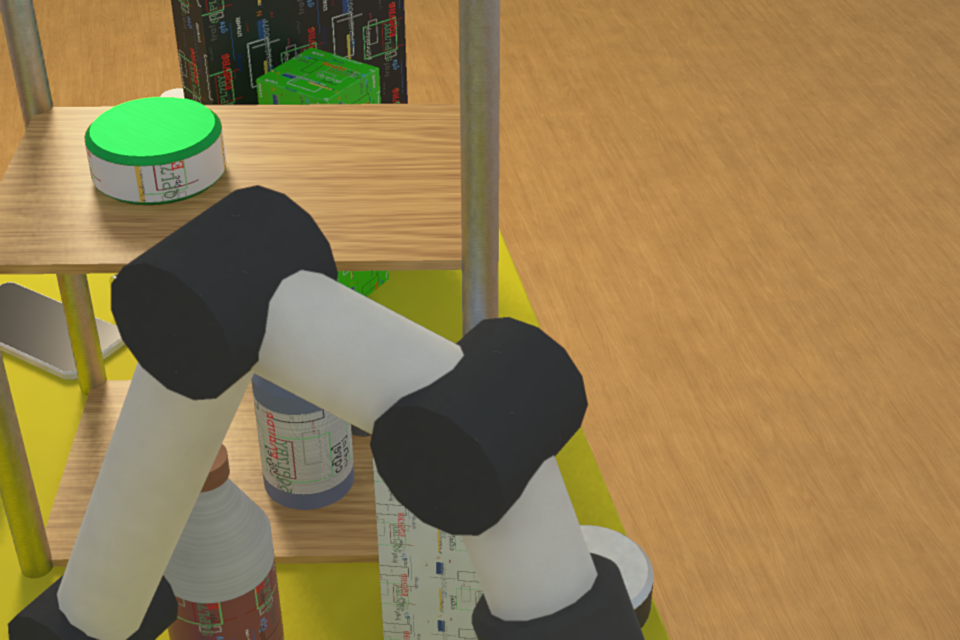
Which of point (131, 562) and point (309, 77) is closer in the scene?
point (131, 562)

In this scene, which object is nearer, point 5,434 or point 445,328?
point 5,434

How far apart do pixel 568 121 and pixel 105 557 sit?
7.748ft

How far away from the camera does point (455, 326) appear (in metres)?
1.210

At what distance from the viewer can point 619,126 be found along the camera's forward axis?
114.12 inches

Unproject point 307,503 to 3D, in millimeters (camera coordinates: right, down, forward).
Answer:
(-121, 129, 1019)

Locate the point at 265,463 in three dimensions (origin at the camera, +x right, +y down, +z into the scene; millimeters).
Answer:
(-150, 101, 1015)

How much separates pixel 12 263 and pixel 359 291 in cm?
42.3

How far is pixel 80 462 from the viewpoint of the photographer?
106.3 cm

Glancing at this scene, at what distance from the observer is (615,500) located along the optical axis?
2022 mm

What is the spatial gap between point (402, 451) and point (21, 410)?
695 millimetres

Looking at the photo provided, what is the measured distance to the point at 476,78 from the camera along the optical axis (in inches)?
30.11

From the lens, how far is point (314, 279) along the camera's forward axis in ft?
1.694

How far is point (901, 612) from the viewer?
1852mm

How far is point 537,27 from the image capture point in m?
3.276

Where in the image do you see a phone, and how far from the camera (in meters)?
(44,331), 1.192 meters

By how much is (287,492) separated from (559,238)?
1.597 metres

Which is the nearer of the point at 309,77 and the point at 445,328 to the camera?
the point at 309,77
